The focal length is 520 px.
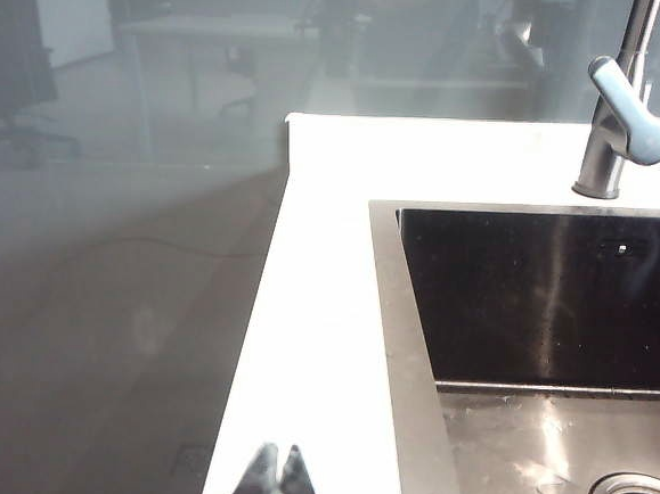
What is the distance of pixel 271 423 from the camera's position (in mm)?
233

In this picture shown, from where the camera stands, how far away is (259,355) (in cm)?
27.8

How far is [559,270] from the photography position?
501mm

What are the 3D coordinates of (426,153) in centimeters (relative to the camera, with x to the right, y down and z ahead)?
(11.3, -11.0, 60.4)

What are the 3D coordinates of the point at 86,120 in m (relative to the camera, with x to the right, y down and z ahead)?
(-0.274, -0.143, 0.589)

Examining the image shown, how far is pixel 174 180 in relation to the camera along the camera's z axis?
61.8 cm

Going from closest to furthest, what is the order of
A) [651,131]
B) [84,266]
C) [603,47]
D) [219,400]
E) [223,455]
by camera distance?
1. [223,455]
2. [651,131]
3. [603,47]
4. [84,266]
5. [219,400]

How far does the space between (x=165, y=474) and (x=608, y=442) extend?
0.633 meters

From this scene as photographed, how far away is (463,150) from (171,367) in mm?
487

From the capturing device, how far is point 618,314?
0.521 meters

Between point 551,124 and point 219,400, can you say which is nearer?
point 551,124

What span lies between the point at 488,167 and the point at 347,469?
47.6 centimetres

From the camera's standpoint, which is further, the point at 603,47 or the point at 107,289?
the point at 107,289

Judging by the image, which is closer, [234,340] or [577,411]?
[577,411]

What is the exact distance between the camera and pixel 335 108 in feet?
1.965

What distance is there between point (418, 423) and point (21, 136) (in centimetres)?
57.0

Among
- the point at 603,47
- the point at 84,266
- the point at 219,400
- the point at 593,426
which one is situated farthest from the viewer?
the point at 219,400

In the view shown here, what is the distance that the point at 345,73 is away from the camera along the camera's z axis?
58.6 centimetres

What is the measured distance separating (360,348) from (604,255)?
12.80 inches

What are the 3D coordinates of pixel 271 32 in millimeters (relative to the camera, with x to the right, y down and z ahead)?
(-62, -229, 558)

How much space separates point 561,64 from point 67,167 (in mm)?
578

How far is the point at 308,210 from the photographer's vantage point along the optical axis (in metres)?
0.475

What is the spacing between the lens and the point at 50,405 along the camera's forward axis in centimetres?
75.2
